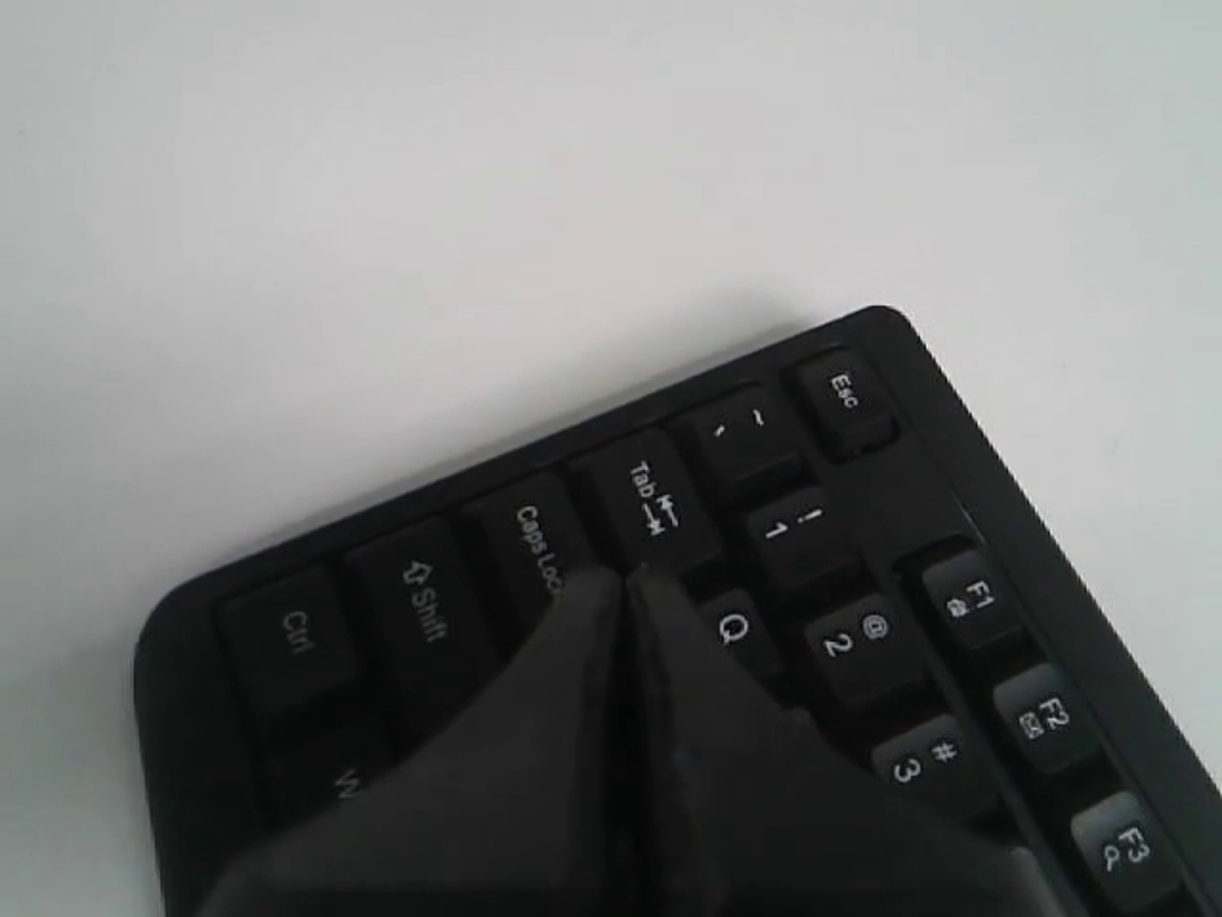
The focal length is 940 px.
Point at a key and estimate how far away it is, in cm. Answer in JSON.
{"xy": [287, 631], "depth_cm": 14.1}
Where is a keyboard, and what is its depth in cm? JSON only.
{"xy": [860, 549], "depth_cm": 14.9}
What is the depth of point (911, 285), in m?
0.194
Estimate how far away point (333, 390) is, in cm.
17.6
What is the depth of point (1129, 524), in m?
0.176
